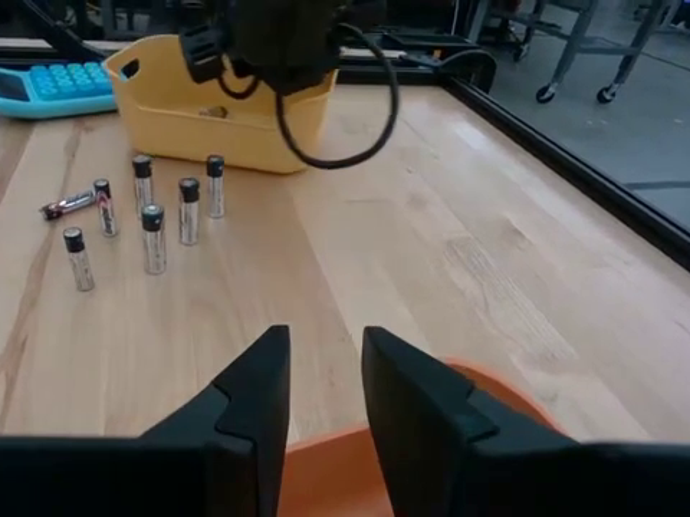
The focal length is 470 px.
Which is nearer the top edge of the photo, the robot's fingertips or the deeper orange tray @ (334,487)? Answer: the robot's fingertips
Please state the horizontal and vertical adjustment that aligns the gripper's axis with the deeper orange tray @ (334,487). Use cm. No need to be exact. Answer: right by 1 centimeter, down by 10 centimeters
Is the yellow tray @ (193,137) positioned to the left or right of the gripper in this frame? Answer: left
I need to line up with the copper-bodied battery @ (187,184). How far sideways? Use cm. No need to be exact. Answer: left by 8 centimeters
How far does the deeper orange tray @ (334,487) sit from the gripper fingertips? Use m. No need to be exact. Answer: 0.11 meters
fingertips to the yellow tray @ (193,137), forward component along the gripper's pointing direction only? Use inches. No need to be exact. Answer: 13 inches
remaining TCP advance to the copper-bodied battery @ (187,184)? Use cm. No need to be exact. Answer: 21 centimeters
